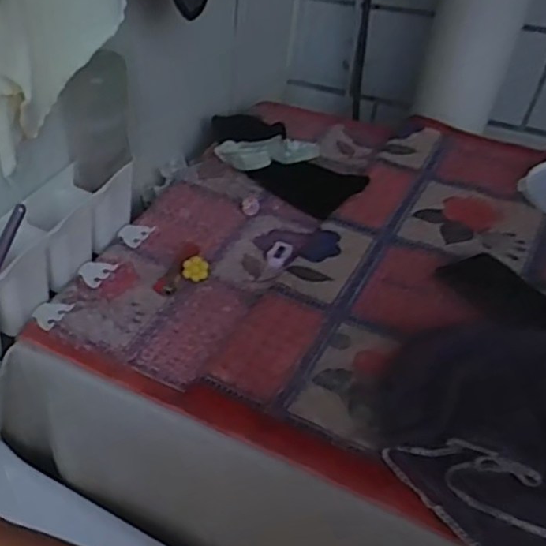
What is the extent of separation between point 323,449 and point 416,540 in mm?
96

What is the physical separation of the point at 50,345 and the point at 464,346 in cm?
37.8

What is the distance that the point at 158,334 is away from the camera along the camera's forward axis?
624 millimetres

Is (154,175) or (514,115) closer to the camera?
(154,175)

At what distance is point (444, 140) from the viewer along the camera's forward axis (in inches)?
39.21

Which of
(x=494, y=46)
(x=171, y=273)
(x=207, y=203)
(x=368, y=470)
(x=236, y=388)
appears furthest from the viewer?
(x=494, y=46)

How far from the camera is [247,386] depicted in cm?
57.2

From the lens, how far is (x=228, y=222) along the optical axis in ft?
2.618

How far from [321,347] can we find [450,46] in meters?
0.668

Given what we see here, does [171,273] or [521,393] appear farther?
[171,273]

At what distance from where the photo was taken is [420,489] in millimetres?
497

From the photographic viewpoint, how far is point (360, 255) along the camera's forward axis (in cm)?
75.6

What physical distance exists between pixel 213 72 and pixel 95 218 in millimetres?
399

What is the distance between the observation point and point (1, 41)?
0.483 meters

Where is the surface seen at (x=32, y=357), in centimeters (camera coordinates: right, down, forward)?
(-23.5, 8.1, 58.4)

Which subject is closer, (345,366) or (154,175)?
(345,366)

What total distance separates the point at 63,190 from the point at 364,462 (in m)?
0.418

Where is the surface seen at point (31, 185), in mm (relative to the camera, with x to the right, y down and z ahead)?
(-252, -93, 640)

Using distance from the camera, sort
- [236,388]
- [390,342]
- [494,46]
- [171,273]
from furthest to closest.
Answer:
1. [494,46]
2. [171,273]
3. [390,342]
4. [236,388]

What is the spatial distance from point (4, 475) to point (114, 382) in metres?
0.213

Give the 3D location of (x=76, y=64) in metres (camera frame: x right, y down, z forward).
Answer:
(-0.176, -0.184, 0.566)

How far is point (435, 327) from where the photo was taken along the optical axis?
63.1cm

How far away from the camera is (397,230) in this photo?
0.803 metres
